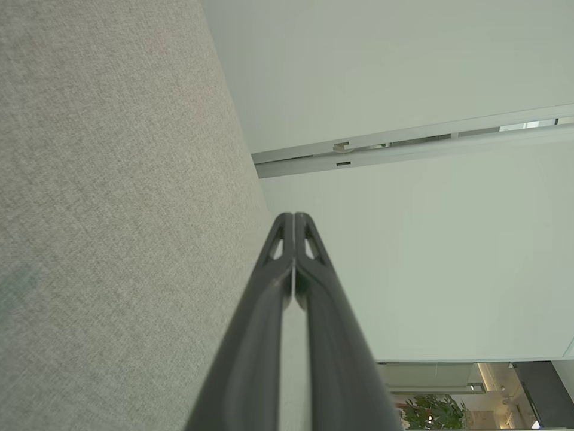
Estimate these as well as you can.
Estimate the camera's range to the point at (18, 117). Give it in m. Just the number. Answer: 0.125
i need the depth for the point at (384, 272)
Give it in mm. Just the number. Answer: 912
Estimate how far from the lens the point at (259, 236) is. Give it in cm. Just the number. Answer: 39.2
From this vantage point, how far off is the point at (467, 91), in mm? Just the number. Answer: 581
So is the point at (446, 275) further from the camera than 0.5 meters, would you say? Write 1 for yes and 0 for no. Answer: 1
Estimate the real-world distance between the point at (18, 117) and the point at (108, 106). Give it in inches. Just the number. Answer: 2.1
